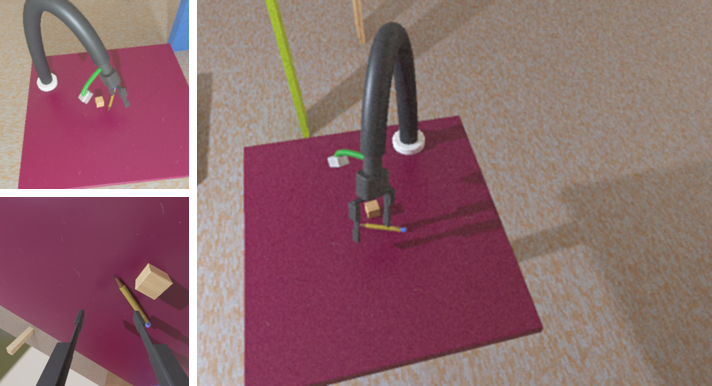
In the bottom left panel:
Given the pen at (x=132, y=300) and pixel (x=114, y=223), return the one closer to the camera.
pixel (x=114, y=223)
Given the cube at (x=153, y=281) and pixel (x=115, y=384), return the one closer to the camera.
the cube at (x=153, y=281)
Given pixel (x=150, y=308) and pixel (x=82, y=341), return the one closer to the camera.
pixel (x=150, y=308)
